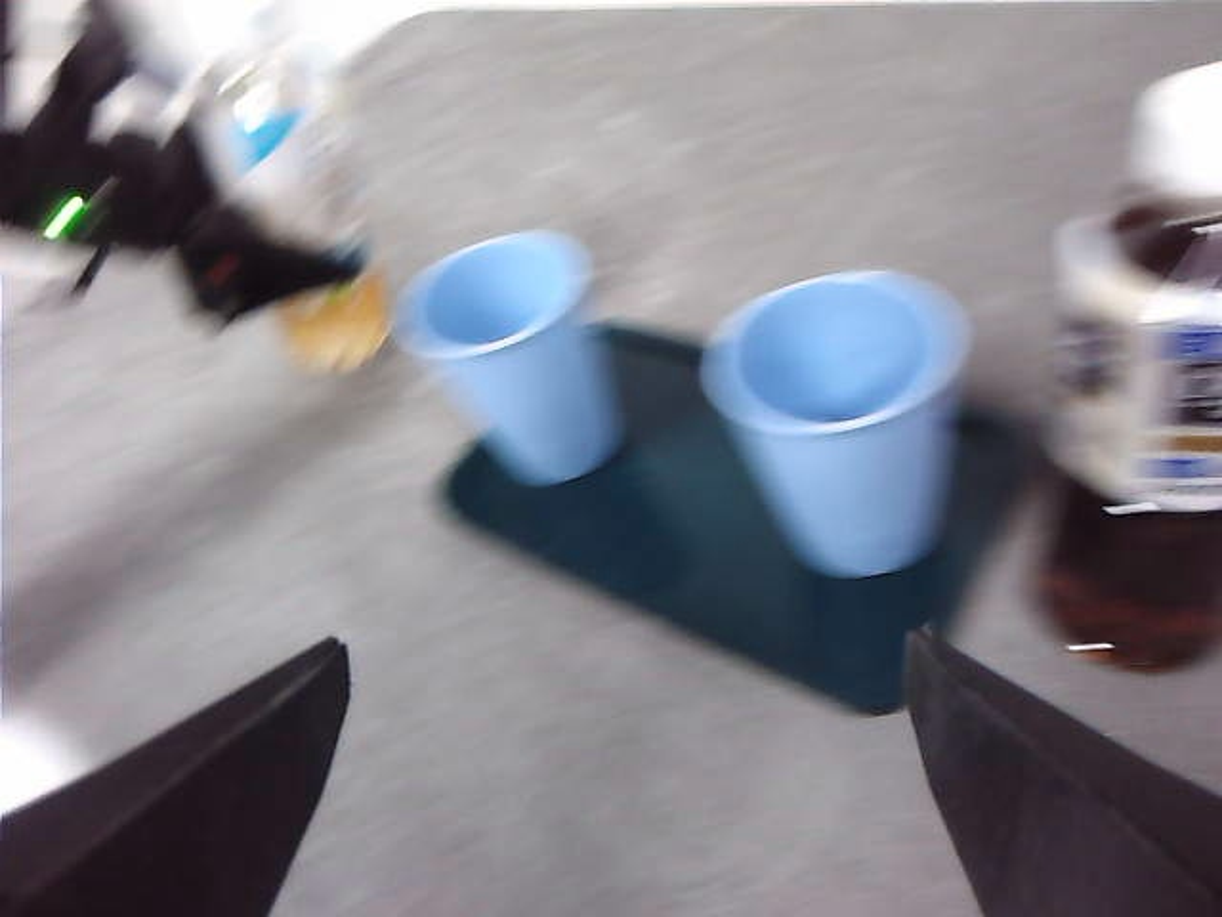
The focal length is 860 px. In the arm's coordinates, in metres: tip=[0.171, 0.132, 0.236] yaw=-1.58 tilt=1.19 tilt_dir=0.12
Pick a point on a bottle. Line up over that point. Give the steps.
Bottle: at (1131, 583)
Where the gripper would land: below the image
Error right in the image ≈ 0.121 m
Error up in the image ≈ 0.108 m
Image right, in the arm's axes = (cos(yaw), sin(yaw)) = (cos(-1.58), sin(-1.58)) = (-0.009, -1.000)
Image up, in the arm's axes = (-sin(yaw), cos(yaw)) = (1.000, -0.009)
Move = error right × image right + error up × image up = 0.121 × (-0.009, -1.000) + 0.108 × (1.000, -0.009) = (0.107, -0.122) m
New position = tip + move = (0.171, 0.132) + (0.107, -0.122) = (0.278, 0.010) m
Distance to move = √(0.107² + (-0.122)²) = 0.162 m
Already lined up (within 0.02 m)? 0.162 ≥ 0.02, so no
